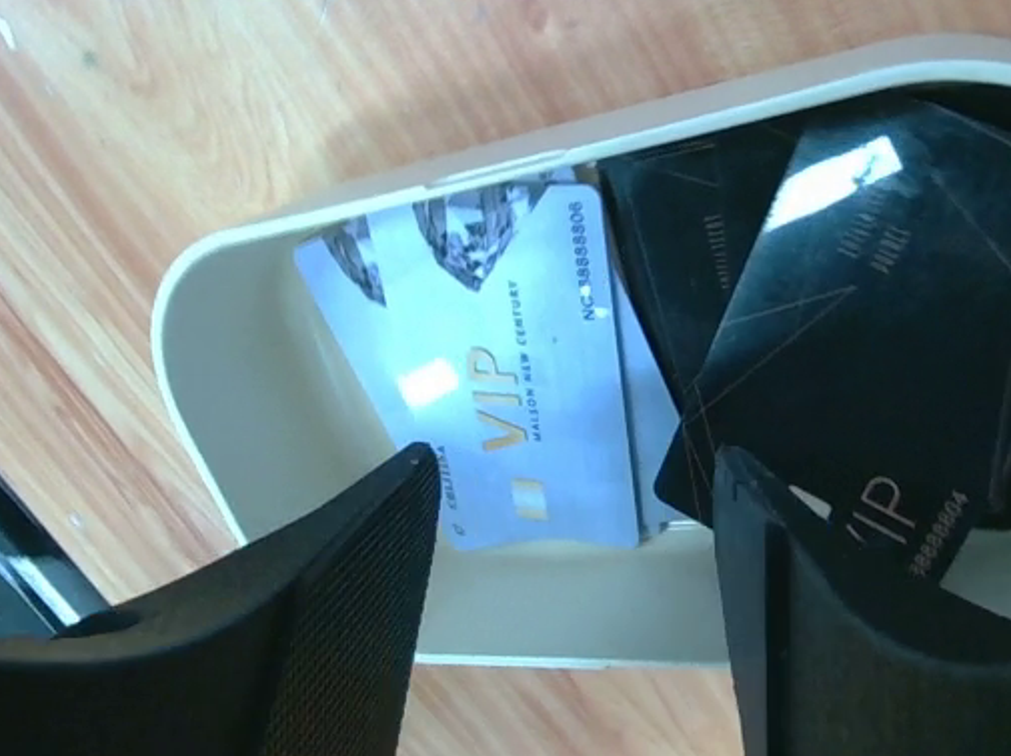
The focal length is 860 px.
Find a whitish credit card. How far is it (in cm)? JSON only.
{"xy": [461, 283], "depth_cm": 18.3}
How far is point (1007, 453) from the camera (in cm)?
14.1
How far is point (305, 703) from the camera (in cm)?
7.1
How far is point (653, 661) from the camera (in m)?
0.166
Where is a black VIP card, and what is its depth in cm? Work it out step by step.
Pixel: (903, 323)
Edges: (829, 504), (997, 130)
Span in pixels = sqrt((997 - 829)^2 + (504 - 130)^2) = 410 px
True span ≈ 6.8 cm
Distance from the camera = focal length * true span / span in pixels = 860 * 6.8 / 410 = 14.3 cm
